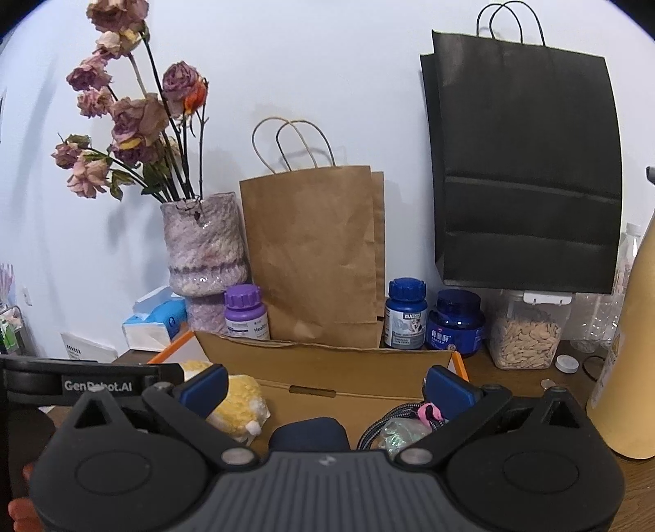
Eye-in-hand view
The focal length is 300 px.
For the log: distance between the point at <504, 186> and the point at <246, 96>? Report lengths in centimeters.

41.9

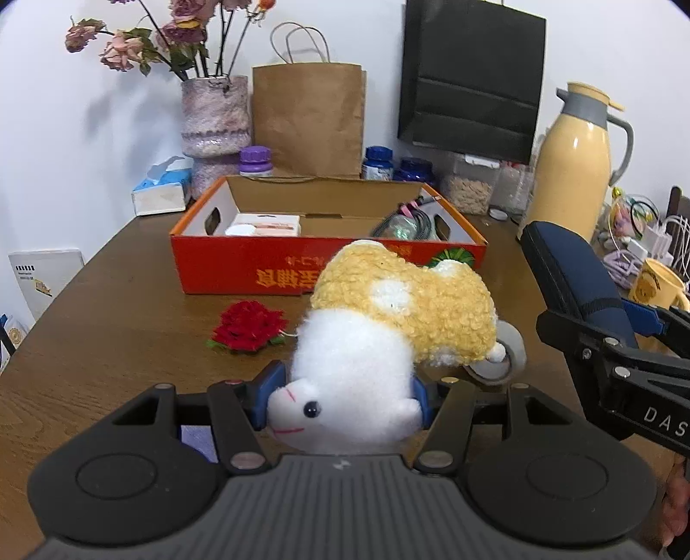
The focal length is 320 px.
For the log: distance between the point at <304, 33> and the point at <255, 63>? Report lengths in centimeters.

11.3

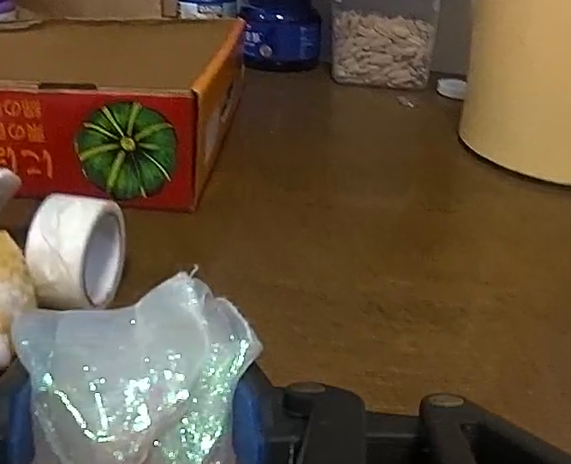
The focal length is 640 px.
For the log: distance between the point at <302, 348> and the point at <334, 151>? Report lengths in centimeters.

21.5

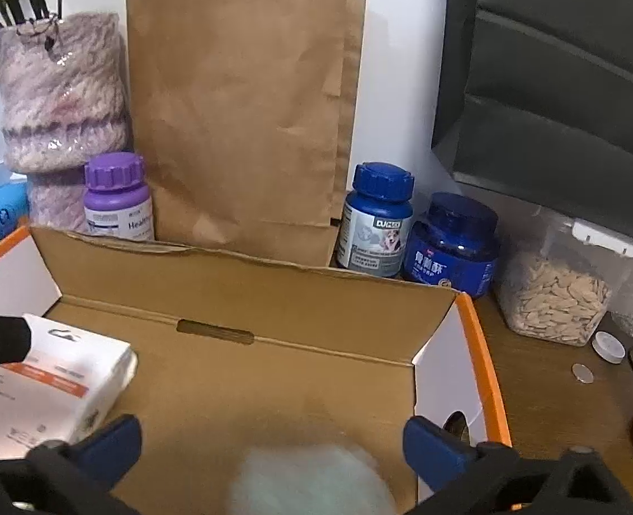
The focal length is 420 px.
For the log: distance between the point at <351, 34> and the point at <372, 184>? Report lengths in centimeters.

13.1

